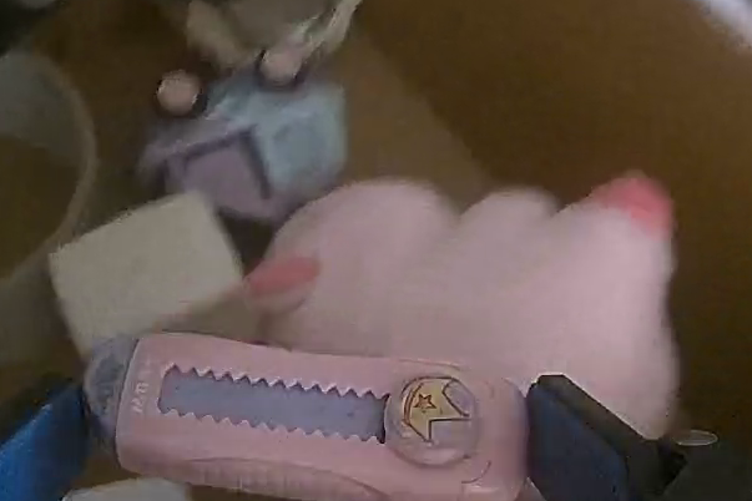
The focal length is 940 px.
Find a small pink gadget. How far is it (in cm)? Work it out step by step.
Location: (334, 429)
Edge pixels: (298, 499), (314, 354)
Size in the image = √((314 − 298)² + (499 − 354)²) = 146 px
Physical size ≈ 2.2 cm
Depth = focal length × physical size ÷ size in the image = 940 × 2.2 ÷ 146 = 14.2 cm
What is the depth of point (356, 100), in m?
0.300
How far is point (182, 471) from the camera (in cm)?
13.1
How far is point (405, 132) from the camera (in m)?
0.294
